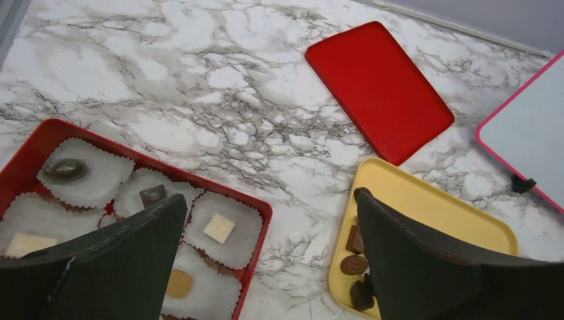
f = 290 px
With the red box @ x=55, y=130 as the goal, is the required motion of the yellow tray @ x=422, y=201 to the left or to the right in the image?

left

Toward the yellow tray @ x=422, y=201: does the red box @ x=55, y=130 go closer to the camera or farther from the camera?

farther

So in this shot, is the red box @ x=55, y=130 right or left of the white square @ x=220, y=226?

left

